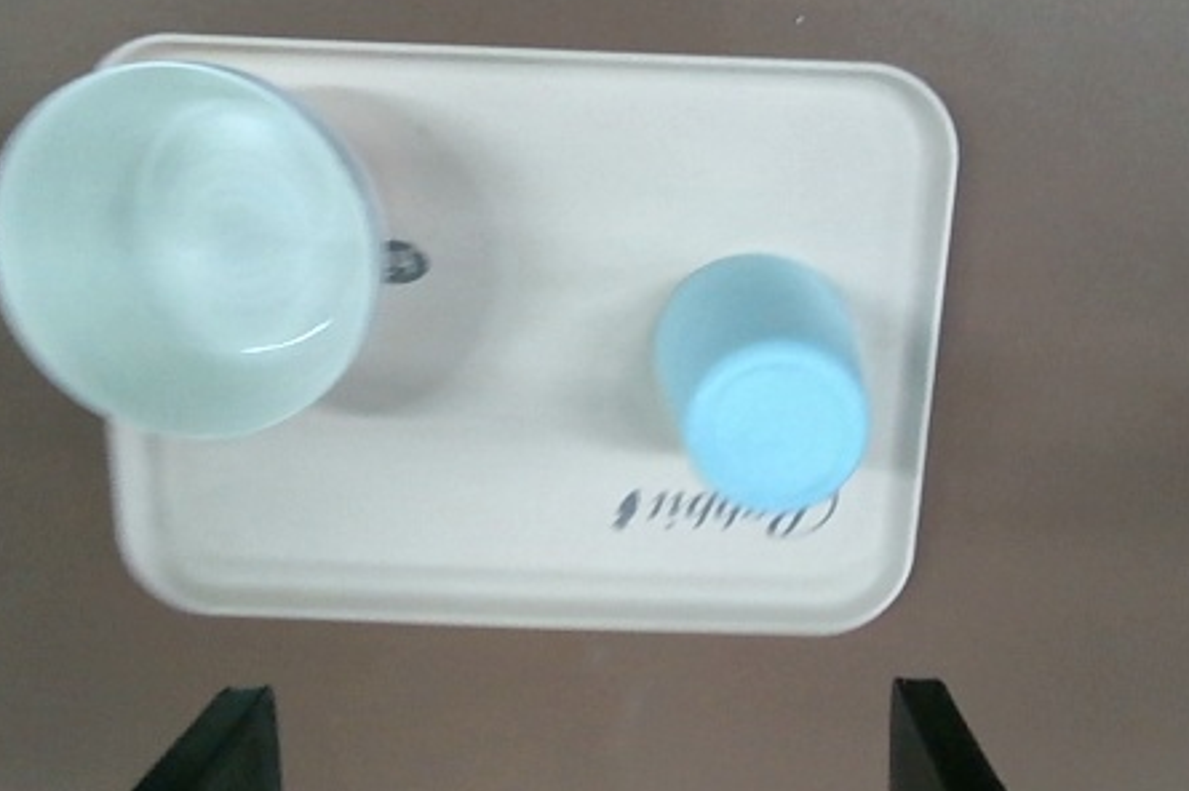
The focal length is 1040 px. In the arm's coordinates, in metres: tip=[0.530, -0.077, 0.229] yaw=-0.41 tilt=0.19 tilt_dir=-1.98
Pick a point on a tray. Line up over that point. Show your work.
Tray: at (514, 527)
Where the gripper would land: (625, 312)
Offset right in the image ≈ -0.045 m
Offset up in the image ≈ -0.086 m
Image right, in the arm's axes = (cos(yaw), sin(yaw)) = (cos(-0.41), sin(-0.41)) = (0.917, -0.399)
Image up, in the arm's axes = (-sin(yaw), cos(yaw)) = (0.399, 0.917)
Move = offset right * image right + offset up * image up = -0.045 * (0.917, -0.399) + (-0.086) * (0.399, 0.917) = (-0.076, -0.061) m
New position = tip + move = (0.530, -0.077) + (-0.076, -0.061) = (0.454, -0.138) m
Distance to move = sqrt((-0.076)^2 + (-0.061)^2) = 0.097 m
Lined up before moving (within 0.02 m)? 0.097 >= 0.02, so no
